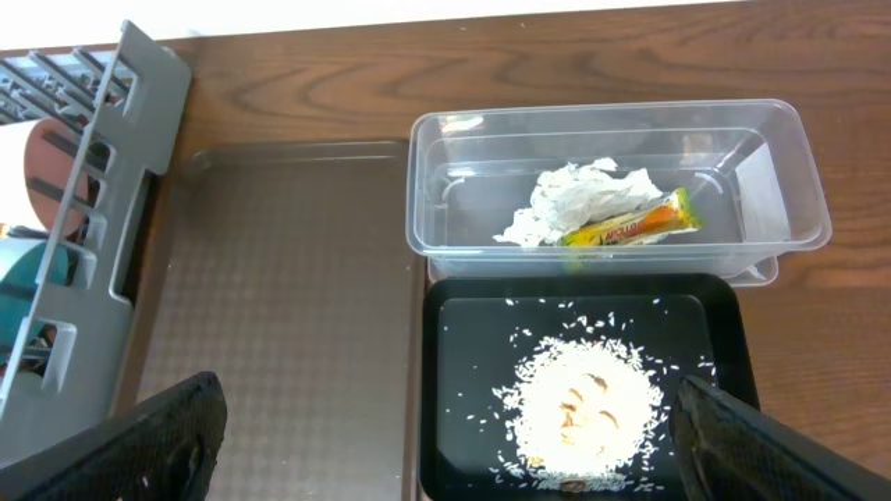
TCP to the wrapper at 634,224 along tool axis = 327 millimetres
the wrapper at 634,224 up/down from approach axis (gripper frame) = down 85 millimetres
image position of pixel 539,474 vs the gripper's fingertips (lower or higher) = lower
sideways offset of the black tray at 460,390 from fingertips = right 15 millimetres
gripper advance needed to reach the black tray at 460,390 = 250 millimetres
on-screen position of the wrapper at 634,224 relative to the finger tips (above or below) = above
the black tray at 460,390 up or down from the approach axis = down
